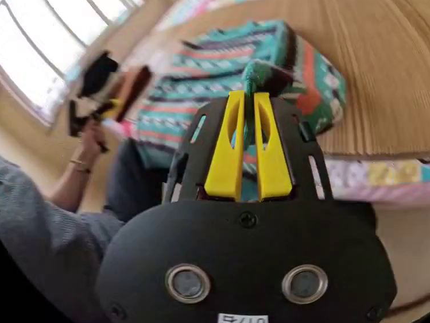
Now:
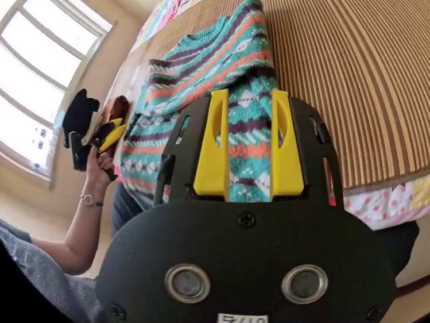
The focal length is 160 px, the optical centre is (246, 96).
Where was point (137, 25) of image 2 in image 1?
[164, 7]
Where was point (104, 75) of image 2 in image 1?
[123, 44]
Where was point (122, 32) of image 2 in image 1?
[150, 10]
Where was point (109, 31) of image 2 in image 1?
[139, 6]
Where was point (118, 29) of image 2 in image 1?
[147, 6]
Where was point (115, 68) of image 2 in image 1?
[135, 41]
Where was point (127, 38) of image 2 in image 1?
[152, 16]
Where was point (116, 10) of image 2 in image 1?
out of view
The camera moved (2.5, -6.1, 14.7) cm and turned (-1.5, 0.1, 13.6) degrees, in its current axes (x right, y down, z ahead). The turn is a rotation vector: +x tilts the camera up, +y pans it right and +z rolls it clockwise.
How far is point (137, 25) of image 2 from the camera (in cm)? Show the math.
Same point in image 1: (164, 7)
Lens distortion: too large to triangulate
Depth ≈ 186.5 cm
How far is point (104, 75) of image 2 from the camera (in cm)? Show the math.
Same point in image 1: (123, 44)
Lens distortion: too large to triangulate
Depth ≈ 149.7 cm
